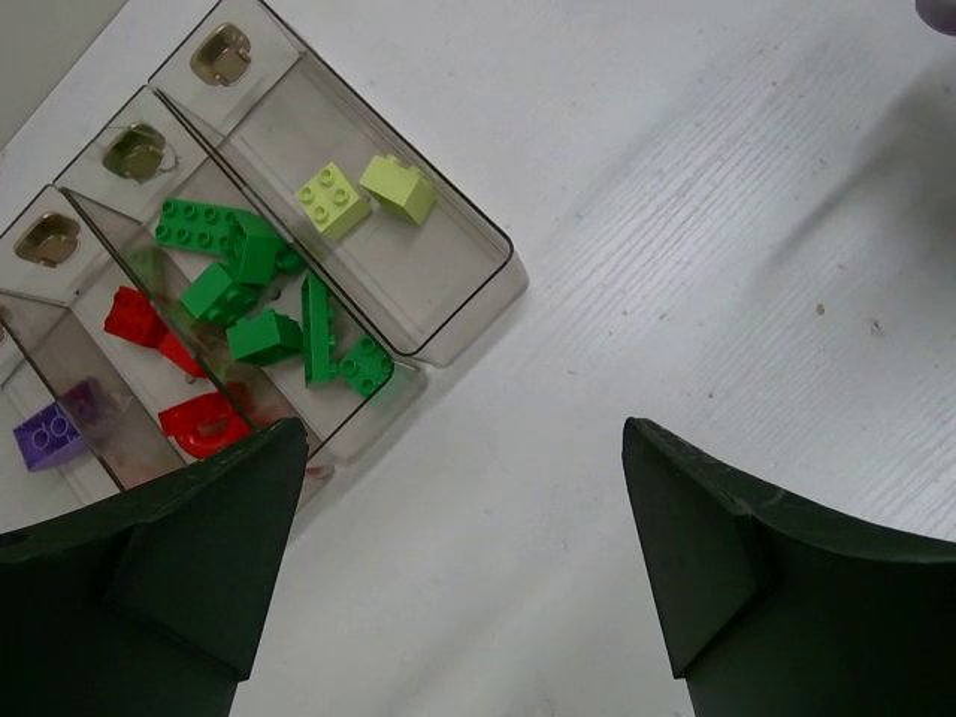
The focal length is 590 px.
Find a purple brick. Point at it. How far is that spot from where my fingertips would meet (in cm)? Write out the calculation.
Where the fingertips would meet: at (459, 430), depth ≈ 14.9 cm
Purple brick: at (53, 432), depth ≈ 36.6 cm
Forward = object depth - fingertip depth = 36.6 - 14.9 = 21.7 cm
Right of the fingertips ≈ -26.6 cm
Down from the fingertips ≈ 2.5 cm
Total distance = √(forward² + right² + down²) = √(21.7² + (-26.6)² + 2.5²) = 34.4 cm
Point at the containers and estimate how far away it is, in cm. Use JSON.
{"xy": [439, 262], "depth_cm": 34.7}
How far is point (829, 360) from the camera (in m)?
0.295
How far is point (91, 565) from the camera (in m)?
0.071
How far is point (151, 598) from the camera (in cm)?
8.3
